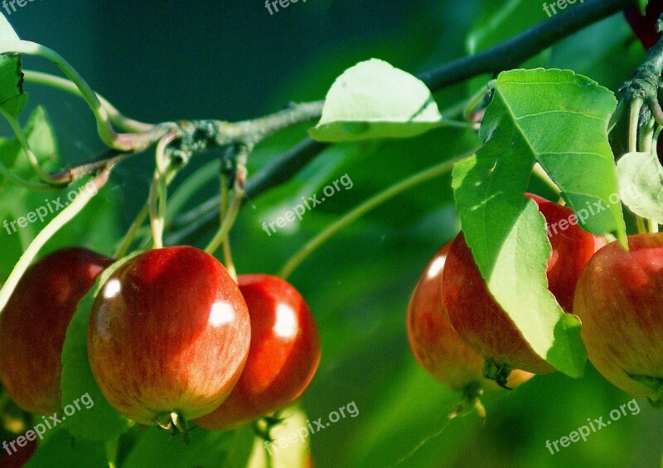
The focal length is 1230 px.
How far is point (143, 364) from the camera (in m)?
0.263
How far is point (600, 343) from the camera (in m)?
0.252
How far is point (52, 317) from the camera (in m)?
0.292
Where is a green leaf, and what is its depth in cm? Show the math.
Location: (517, 221)
Edge pixels: (532, 348), (544, 71)
Apparent size = √((544 - 532)² + (348 - 71)²) = 277 px
Actual size ≈ 5.4 cm
Distance = focal length × actual size / apparent size = 1230 × 5.4 / 277 = 24.0 cm
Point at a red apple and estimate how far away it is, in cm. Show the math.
Location: (491, 315)
Edge pixels: (467, 343), (577, 219)
Apparent size = √((577 - 467)² + (343 - 219)²) = 166 px
Actual size ≈ 3.5 cm
Distance = focal length × actual size / apparent size = 1230 × 3.5 / 166 = 25.9 cm
